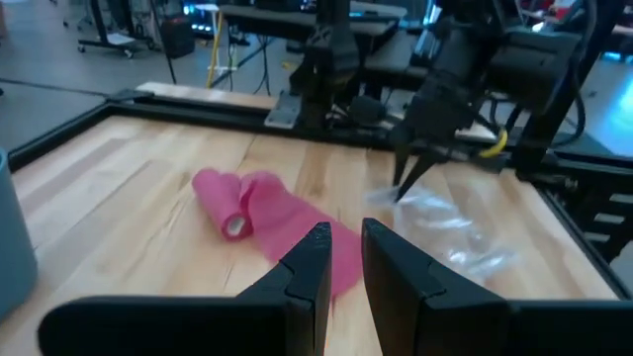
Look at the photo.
Input: How far back from the lens is the pink bandage at x=282, y=218?
Output: around 37.0 centimeters
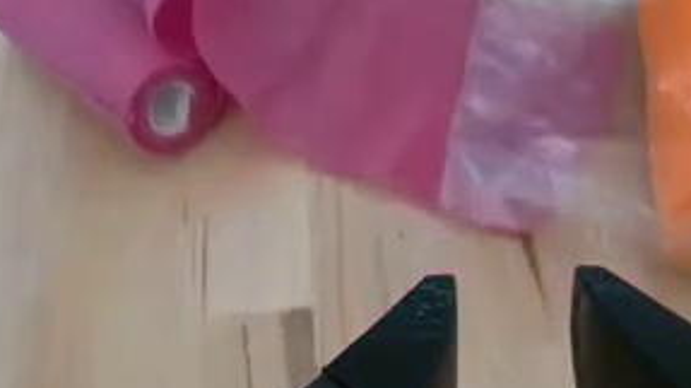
Input: How far back from the lens is pixel x=468, y=184?
Output: around 25.9 centimeters
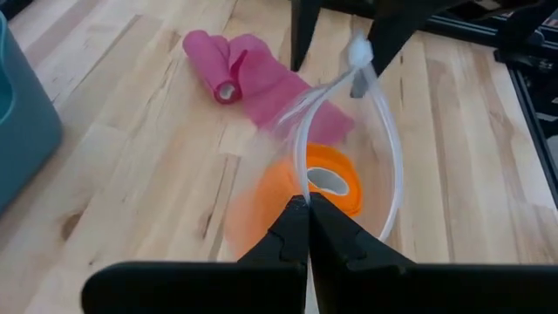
Input: How far back from the lens is pixel x=538, y=100?
Output: around 53.1 centimeters
